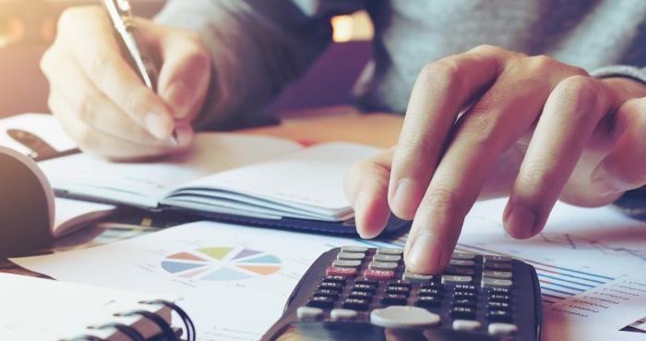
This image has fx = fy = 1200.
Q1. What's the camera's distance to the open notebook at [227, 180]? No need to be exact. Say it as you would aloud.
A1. fifty-five centimetres

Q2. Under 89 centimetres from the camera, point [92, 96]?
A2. yes

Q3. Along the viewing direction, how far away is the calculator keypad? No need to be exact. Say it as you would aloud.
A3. forty centimetres

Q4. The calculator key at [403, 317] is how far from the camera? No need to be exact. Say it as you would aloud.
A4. thirty-eight centimetres

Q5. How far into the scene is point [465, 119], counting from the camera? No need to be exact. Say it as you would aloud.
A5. forty-five centimetres

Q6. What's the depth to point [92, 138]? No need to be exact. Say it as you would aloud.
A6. sixty-two centimetres

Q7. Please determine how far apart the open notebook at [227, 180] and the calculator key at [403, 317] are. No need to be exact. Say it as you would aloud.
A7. nineteen centimetres

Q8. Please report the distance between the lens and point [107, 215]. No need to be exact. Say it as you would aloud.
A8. fifty-four centimetres

